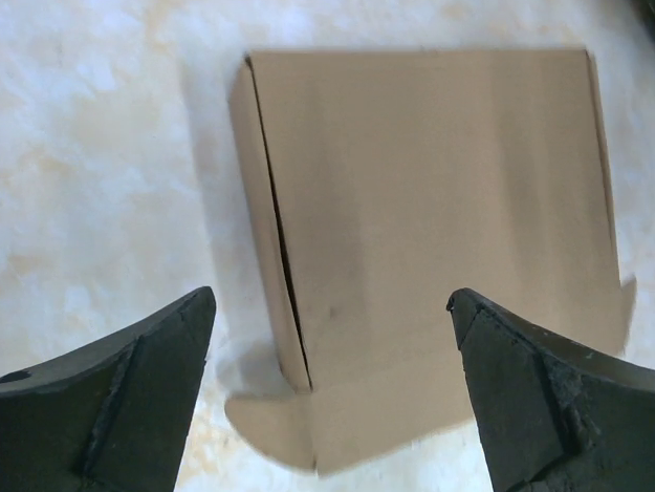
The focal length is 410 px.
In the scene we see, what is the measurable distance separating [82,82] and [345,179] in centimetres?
16.2

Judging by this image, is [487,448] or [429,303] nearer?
[487,448]

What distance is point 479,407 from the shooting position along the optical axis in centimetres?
12.3

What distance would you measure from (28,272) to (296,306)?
151 mm

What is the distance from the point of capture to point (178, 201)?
0.26 meters

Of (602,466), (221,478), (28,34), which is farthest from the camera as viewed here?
(221,478)

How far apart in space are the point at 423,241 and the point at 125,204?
0.18 meters

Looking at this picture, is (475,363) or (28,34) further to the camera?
(28,34)

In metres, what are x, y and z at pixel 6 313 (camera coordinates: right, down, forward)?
(-0.176, 0.037, 0.226)

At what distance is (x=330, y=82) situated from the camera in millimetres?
225

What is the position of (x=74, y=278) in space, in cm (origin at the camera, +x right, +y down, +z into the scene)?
(-14.6, 1.9, 23.7)

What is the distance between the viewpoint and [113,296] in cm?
24.4

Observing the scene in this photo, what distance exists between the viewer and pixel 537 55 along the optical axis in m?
0.28

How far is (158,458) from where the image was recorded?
0.10 m

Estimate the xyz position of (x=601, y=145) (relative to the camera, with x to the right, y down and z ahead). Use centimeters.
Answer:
(20.4, -7.5, 29.9)

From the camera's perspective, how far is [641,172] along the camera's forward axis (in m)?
0.41

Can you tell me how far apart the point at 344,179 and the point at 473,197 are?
89mm

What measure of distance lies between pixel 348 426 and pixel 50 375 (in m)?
0.18

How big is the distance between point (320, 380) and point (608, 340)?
0.23 metres

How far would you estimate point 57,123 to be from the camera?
0.23 meters

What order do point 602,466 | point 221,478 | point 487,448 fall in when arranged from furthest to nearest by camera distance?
point 221,478, point 487,448, point 602,466

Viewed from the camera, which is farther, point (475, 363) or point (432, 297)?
point (432, 297)

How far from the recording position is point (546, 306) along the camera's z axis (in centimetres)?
28.1
